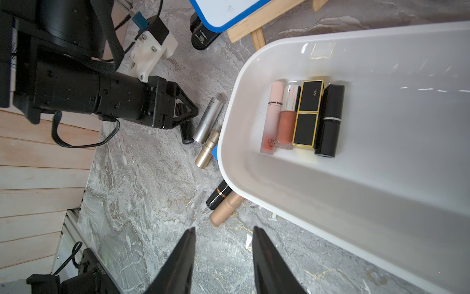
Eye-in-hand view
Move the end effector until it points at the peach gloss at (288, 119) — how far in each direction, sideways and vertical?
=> 71 millimeters right and 24 millimeters up to line up with the peach gloss at (288, 119).
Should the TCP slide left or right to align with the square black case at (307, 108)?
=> My answer: right.
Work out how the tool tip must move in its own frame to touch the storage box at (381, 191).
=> In the gripper's frame, the offset from the fingertips to the storage box at (381, 191) is 149 millimeters right, 23 millimeters down and 66 millimeters forward.
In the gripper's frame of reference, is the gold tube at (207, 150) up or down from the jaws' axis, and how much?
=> The gripper's vertical error to the gold tube at (207, 150), expressed in its own frame, is 40 millimeters down.
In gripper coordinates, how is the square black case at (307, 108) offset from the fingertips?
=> The hand-frame displacement from the fingertips to the square black case at (307, 108) is 89 millimeters right, 39 millimeters up and 127 millimeters forward.
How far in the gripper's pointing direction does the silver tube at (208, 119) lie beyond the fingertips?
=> The silver tube at (208, 119): 202 millimeters.
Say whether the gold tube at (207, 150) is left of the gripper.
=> yes
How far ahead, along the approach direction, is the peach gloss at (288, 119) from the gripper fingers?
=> Close to 133 millimeters.
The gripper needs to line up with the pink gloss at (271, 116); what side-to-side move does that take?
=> 55 millimeters right or so.
